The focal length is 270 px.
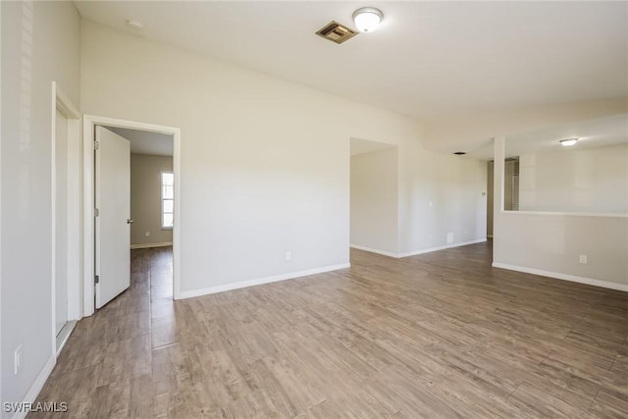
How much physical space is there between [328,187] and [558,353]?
11.1ft

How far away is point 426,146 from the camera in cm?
627

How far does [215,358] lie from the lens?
2119mm

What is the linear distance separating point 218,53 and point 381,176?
4092 millimetres

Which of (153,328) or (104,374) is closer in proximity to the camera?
(104,374)

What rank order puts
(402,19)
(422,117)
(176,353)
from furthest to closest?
(422,117)
(402,19)
(176,353)

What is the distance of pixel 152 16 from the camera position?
267 centimetres

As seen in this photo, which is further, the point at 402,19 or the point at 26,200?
the point at 402,19

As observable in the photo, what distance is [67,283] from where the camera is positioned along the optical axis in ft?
8.78

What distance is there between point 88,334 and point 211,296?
1225 mm

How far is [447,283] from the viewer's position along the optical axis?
13.4 ft

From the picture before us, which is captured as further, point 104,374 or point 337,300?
point 337,300

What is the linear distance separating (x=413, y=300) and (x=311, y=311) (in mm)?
1330

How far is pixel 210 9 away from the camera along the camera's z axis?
2529 mm

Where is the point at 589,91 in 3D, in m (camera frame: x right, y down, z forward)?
(3.93, -1.68, 3.82)

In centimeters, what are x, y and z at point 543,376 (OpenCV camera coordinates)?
(164, 119, 191)

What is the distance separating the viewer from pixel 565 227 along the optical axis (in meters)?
4.38

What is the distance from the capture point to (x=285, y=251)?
4.16 meters

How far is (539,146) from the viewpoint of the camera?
19.3ft

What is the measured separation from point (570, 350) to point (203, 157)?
419cm

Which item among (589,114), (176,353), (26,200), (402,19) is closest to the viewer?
(26,200)

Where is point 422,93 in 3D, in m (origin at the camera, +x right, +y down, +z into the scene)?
(1.81, -1.93, 4.46)

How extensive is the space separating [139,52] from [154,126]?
83cm
